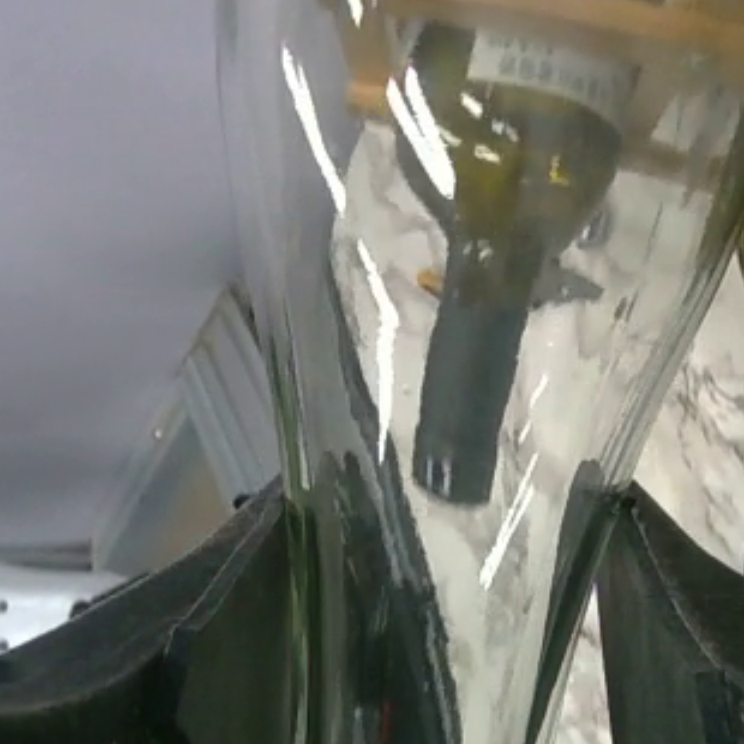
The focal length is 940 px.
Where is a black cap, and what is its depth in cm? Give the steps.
Pixel: (476, 339)
Opposite edges: (443, 498), (483, 303)
Apparent size = √((483 − 443)² + (498 − 303)²) = 199 px
True size ≈ 2.3 cm
Depth = focal length × true size / apparent size = 940 × 2.3 / 199 = 10.9 cm
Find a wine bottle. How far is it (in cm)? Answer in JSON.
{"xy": [529, 114], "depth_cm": 9.7}
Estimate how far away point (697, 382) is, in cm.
40.7
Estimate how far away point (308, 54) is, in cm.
10.1
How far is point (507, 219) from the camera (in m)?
0.10
